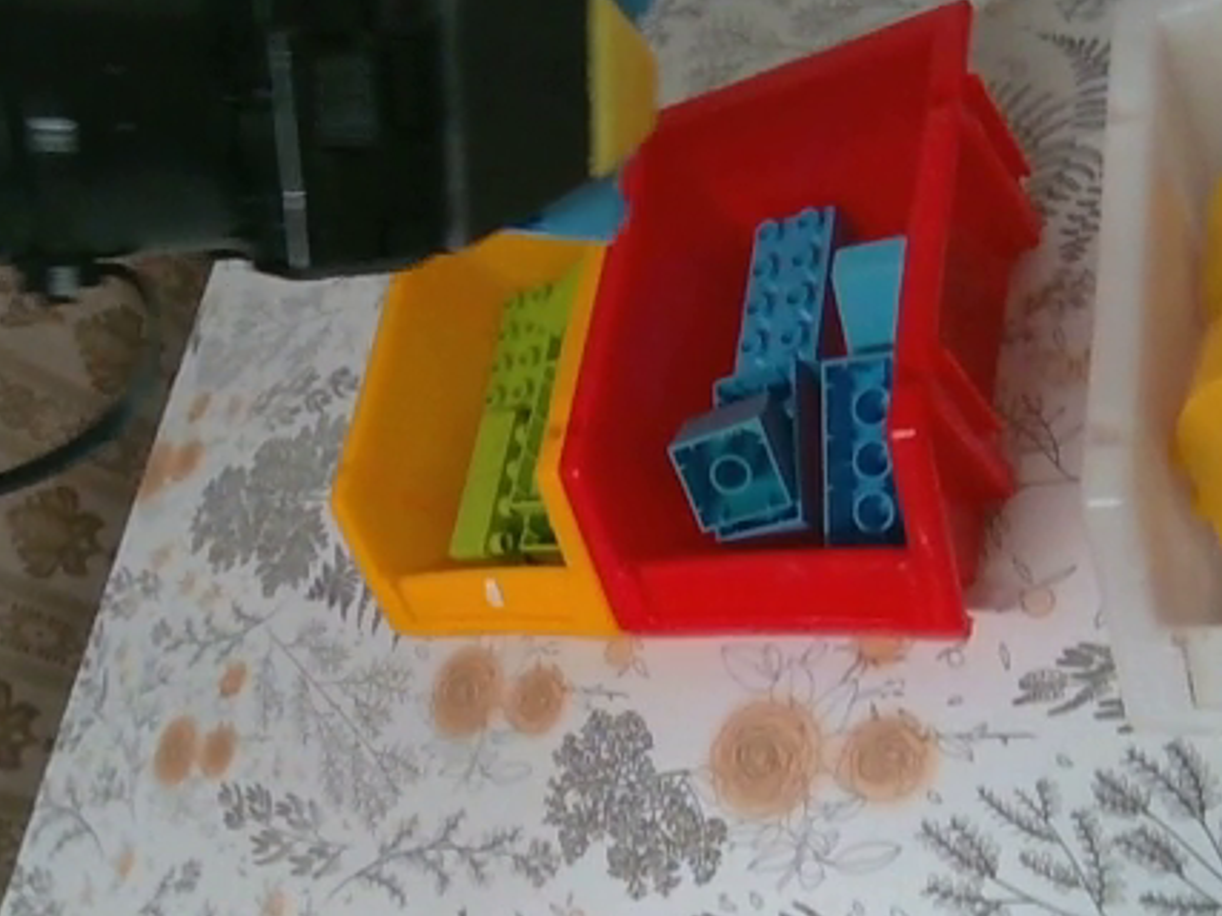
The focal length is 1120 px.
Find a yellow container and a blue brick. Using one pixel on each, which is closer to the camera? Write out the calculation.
Yellow container: at (402, 479), depth ≈ 46.7 cm
Blue brick: at (865, 273), depth ≈ 34.7 cm
Compare the depths: 34.7 < 46.7
Closer to the camera: blue brick
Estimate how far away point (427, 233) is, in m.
0.223
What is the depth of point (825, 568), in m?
0.330
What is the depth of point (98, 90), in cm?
19.7
